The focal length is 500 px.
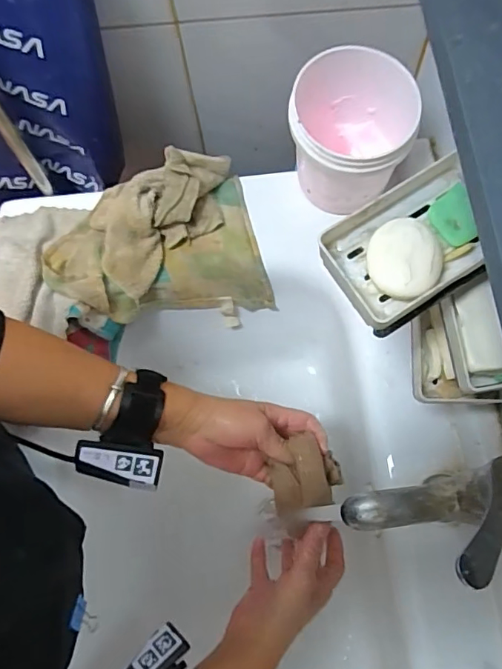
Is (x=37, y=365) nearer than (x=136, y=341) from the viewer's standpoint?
Yes

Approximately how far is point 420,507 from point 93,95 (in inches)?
19.64

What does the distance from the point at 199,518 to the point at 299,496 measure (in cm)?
20.2

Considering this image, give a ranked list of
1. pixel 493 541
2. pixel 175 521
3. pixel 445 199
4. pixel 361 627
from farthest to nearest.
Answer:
pixel 175 521
pixel 361 627
pixel 445 199
pixel 493 541

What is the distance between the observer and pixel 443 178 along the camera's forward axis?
14.65 inches

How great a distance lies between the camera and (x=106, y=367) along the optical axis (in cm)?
43.4

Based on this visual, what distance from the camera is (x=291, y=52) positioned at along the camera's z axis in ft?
1.876

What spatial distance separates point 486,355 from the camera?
351 millimetres

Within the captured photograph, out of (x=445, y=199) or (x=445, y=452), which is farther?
(x=445, y=452)

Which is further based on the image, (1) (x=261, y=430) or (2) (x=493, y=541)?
(1) (x=261, y=430)

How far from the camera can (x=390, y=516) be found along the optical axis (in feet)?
1.231

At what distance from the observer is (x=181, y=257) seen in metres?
0.586

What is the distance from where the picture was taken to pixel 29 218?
0.610 m

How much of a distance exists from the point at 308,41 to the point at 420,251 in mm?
338

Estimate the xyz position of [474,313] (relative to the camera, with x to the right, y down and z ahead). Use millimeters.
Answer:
(170, -12, 363)

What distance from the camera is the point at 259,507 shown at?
60.4cm

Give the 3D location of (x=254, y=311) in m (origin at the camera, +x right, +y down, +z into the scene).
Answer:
(0.010, -0.021, 0.628)

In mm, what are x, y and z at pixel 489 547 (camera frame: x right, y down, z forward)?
(152, 137, 290)

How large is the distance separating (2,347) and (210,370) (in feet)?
1.054

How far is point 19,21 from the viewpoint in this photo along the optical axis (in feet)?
1.525

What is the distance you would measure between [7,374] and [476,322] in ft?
1.135

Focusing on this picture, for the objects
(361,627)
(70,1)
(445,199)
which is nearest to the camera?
(445,199)

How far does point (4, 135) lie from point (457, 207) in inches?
18.08
